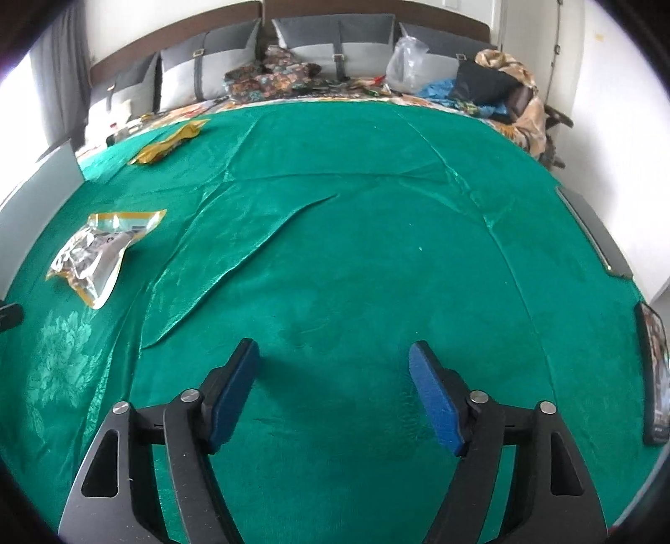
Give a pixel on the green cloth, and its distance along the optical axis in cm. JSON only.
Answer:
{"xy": [356, 260], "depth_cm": 15.6}

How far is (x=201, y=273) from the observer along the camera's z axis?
148 mm

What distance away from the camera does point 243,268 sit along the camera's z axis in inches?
5.94

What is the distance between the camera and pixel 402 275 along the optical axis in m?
0.148

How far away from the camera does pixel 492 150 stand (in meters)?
0.309

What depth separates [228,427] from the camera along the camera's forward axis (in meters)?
0.069

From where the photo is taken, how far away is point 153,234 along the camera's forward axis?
176 millimetres

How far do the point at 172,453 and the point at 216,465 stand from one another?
2.11 inches

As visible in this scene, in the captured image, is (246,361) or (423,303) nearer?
(246,361)

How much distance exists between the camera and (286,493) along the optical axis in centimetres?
7.7

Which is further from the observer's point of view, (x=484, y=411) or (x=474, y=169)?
(x=474, y=169)

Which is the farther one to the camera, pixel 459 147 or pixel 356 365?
pixel 459 147

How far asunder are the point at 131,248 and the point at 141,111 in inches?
54.55

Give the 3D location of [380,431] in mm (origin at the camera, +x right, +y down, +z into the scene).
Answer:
(20, 66, 95)

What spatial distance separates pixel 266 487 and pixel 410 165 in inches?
11.14

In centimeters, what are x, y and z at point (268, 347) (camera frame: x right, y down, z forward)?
(-3.1, 3.4, 12.0)

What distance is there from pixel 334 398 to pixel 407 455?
0.137ft

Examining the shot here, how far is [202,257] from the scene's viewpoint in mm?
157
